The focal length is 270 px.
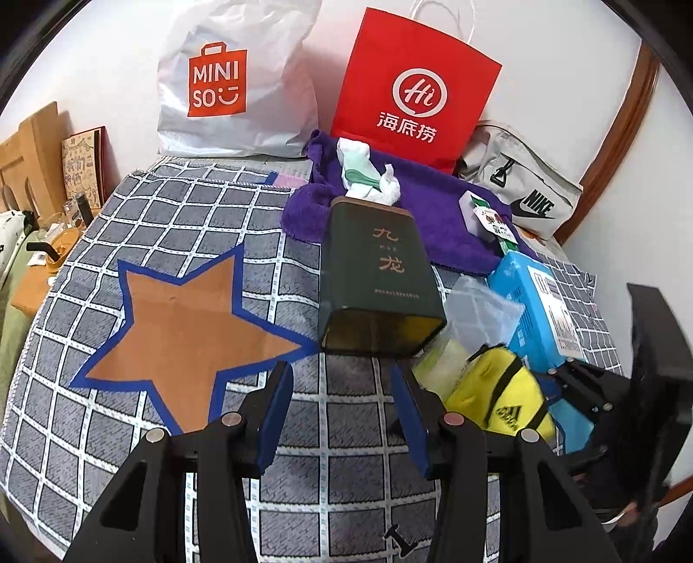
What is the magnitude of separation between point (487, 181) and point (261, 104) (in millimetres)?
406

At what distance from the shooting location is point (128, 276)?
7.08 inches

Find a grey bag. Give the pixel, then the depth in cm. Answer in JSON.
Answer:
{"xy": [529, 191], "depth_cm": 39.5}

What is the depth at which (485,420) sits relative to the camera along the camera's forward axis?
15.1cm

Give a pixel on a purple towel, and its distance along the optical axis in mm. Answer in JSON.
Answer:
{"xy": [433, 204], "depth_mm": 381}

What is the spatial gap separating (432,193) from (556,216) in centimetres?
33.1

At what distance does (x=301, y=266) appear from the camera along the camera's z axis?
0.237 meters

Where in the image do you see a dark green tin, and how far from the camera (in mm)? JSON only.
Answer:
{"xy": [381, 269], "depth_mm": 175}

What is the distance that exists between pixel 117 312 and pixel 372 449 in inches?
8.81

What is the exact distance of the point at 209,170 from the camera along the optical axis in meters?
0.292

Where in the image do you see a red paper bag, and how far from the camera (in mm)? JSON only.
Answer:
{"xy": [412, 91], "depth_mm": 296}

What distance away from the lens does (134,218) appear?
219mm

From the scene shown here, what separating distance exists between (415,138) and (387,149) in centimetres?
5.0

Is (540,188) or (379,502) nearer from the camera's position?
(379,502)

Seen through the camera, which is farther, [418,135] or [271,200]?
[418,135]

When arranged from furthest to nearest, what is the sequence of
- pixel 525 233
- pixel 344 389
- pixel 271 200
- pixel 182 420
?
pixel 525 233 > pixel 271 200 > pixel 344 389 > pixel 182 420

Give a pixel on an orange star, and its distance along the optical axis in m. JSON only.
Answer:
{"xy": [182, 329], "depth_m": 0.174}

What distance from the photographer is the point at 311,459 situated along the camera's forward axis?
5.80 inches

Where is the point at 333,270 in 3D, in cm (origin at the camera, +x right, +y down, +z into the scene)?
(-0.6, -2.0, 17.1)

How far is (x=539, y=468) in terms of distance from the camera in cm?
5.0

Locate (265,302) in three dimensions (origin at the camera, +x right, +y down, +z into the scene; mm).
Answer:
(-61, 1, 208)

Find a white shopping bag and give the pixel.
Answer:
(234,78)

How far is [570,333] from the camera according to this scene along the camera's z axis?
210 millimetres
